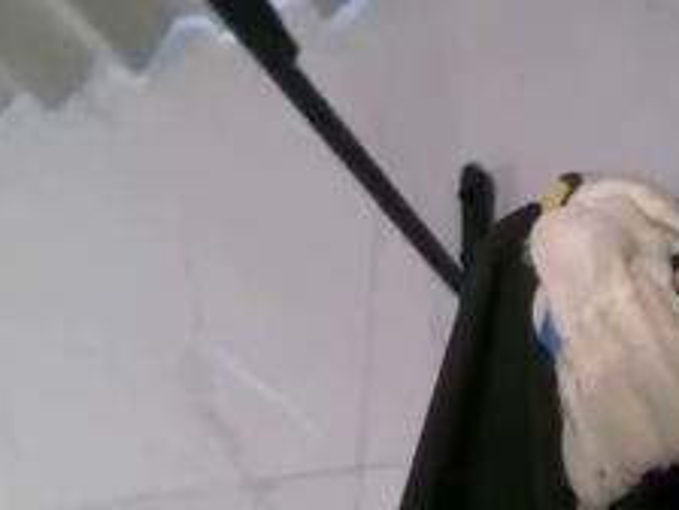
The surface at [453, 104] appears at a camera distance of 1.33 meters.
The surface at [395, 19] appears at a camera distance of 1.47 meters.
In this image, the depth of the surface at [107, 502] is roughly 1.25 meters.
